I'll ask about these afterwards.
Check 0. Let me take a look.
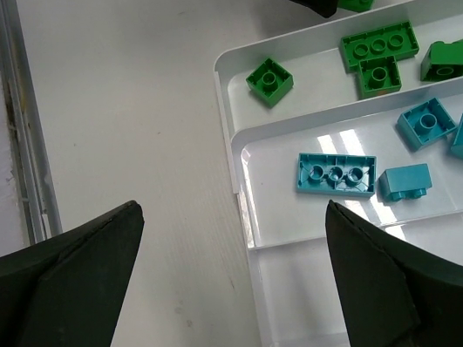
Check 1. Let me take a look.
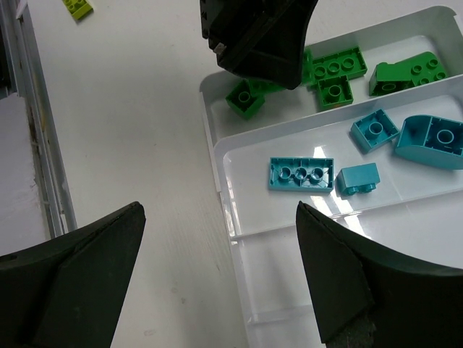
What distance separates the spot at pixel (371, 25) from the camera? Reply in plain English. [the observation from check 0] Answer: The spot at pixel (371, 25) lies at roughly 30.7 centimeters from the camera.
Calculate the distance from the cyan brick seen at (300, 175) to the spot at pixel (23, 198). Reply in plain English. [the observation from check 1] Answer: Straight-line distance, the cyan brick seen at (300, 175) to the spot at pixel (23, 198): 37.0 centimeters.
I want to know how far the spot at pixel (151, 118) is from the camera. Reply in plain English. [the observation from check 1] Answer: The camera sees the spot at pixel (151, 118) at a depth of 37.4 centimeters.
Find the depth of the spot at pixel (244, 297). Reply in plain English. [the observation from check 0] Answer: The spot at pixel (244, 297) appears at a camera distance of 30.5 centimeters.
